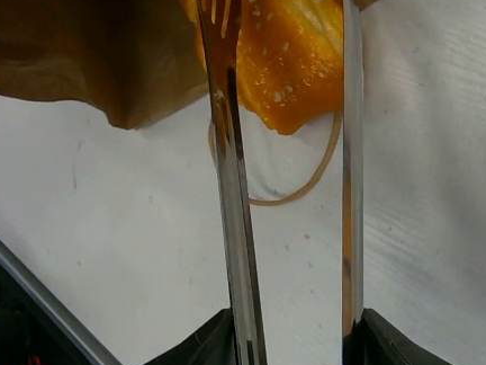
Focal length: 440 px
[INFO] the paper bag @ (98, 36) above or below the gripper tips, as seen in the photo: above
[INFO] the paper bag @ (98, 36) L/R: left
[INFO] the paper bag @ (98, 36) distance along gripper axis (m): 0.205
